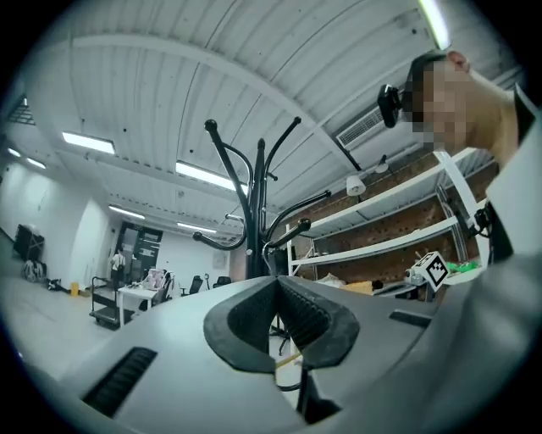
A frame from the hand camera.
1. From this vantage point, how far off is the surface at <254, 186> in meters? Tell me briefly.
Roughly 0.33 metres from the viewpoint.
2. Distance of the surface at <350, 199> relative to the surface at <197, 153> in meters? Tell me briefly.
It comes to 2.51 metres.
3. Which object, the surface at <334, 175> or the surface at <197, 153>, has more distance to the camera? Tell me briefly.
Farther: the surface at <334, 175>
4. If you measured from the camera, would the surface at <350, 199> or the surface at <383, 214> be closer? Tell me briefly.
The surface at <383, 214> sits closer.
